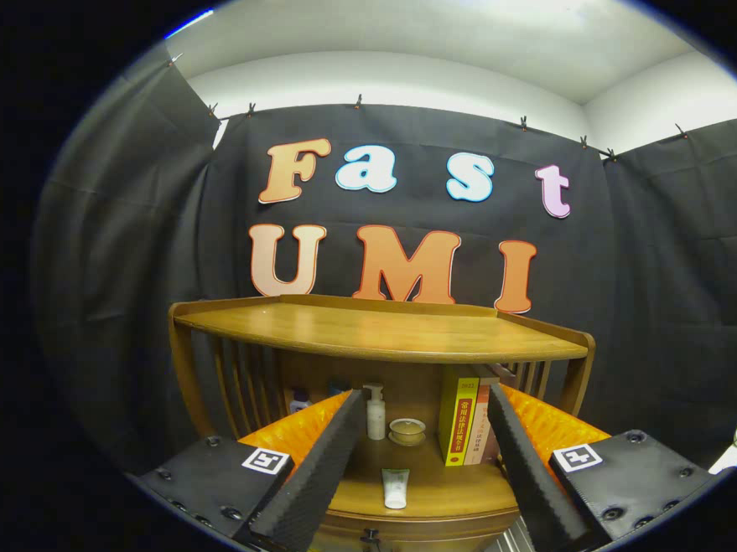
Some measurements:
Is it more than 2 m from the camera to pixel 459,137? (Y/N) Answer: N.
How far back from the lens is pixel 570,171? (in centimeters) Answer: 97.6 cm.
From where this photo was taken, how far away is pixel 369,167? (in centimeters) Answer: 98.3 cm.
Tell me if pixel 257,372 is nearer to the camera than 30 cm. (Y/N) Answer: N.
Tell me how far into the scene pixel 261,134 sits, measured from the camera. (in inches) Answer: 40.6 in.
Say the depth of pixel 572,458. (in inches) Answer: 2.0 in.
